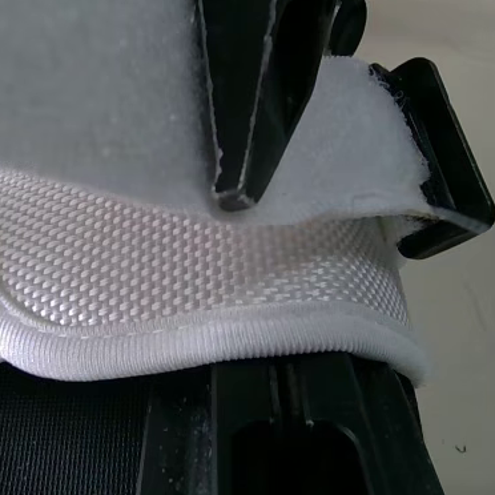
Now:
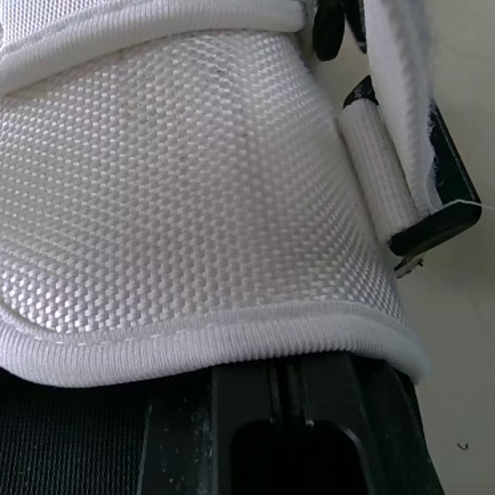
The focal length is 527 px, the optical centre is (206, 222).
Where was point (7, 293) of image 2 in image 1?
[13, 286]
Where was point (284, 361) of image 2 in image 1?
on the gripper
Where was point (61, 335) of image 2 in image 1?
[65, 329]
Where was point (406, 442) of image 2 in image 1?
on the gripper
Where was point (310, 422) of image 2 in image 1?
on the gripper
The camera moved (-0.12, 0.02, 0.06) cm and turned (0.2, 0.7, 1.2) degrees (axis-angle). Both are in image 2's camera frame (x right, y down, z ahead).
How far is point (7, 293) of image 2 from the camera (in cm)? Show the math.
In image 1: (13, 286)
Lens distortion: small
Corrected for the turn = (13, 286) rotated by (-0.2, -0.7, -1.2) degrees = (7, 292)
Disparity in y = 292 - 293 = -1 px, too small to triangulate
Depth ≈ 7.1 cm
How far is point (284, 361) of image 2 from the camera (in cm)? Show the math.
In image 1: it moves with the camera, so can't triangulate
Depth ≈ 6.1 cm
